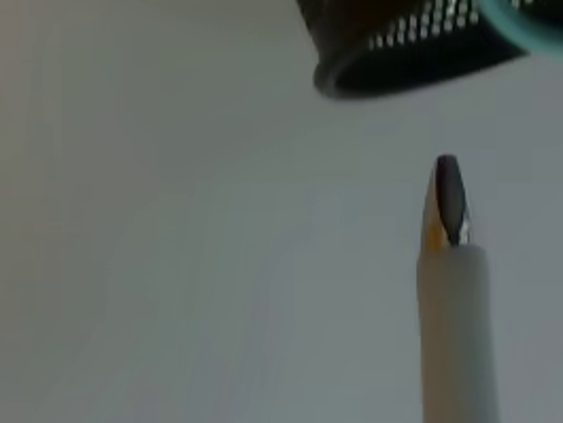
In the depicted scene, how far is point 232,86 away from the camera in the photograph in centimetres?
38.4

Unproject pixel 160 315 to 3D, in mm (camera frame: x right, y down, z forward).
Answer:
(-33, 29, 351)

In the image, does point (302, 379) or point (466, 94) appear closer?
point (302, 379)

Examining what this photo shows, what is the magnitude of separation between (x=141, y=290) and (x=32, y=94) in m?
0.06

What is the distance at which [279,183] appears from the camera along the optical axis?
14.99 inches

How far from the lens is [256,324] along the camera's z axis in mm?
364

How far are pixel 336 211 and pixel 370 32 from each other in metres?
0.21

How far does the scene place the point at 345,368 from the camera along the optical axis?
372 mm

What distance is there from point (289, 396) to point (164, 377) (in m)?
0.04

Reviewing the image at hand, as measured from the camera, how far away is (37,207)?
345mm

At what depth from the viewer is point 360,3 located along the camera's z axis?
178 millimetres

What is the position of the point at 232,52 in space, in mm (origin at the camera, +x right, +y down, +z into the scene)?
(-15, -47, 387)

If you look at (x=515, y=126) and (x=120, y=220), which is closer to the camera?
(x=120, y=220)

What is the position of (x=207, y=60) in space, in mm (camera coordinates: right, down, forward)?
(-22, -45, 382)

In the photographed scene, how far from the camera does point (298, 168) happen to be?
38.5cm

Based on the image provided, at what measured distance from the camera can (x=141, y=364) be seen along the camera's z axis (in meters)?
0.34

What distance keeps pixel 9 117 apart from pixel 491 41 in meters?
0.16

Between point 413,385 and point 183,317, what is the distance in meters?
0.07

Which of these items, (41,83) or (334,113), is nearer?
(41,83)

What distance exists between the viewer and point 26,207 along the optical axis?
344 mm

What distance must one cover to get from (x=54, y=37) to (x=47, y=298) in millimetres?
76
